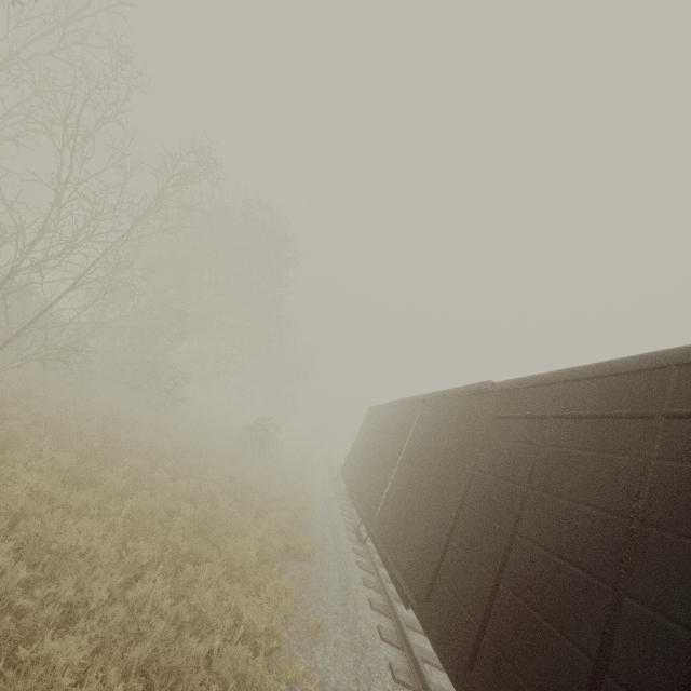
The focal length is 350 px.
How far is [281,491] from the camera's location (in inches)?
546

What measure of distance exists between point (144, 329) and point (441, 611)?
20.5 m

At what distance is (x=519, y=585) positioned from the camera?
3395mm

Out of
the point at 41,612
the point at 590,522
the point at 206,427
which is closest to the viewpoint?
the point at 590,522

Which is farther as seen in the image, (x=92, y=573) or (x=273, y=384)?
(x=273, y=384)

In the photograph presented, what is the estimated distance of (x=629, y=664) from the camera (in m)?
2.25

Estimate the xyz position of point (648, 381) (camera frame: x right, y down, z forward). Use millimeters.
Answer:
(2717, 324, 3100)

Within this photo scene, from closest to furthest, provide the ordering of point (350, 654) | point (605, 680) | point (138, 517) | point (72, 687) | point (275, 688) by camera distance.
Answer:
point (605, 680)
point (72, 687)
point (275, 688)
point (350, 654)
point (138, 517)

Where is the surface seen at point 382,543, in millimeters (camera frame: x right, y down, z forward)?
(788, 4189, 7305)

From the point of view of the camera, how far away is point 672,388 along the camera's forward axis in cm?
285

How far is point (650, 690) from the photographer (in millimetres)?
2090

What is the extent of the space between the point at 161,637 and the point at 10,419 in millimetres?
7578

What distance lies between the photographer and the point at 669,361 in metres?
2.94

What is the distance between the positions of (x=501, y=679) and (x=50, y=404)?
13.8 metres

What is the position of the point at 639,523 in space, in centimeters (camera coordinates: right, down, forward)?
(221, 133, 259)

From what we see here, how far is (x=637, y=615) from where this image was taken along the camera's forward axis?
92.0 inches

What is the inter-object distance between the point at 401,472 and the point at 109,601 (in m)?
5.86

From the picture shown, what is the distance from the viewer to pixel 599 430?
336 cm

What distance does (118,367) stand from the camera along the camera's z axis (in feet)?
58.9

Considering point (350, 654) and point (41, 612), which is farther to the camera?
point (350, 654)

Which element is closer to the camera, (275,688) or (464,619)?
(464,619)

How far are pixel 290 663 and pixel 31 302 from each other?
18522 millimetres

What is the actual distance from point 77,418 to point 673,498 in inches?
556
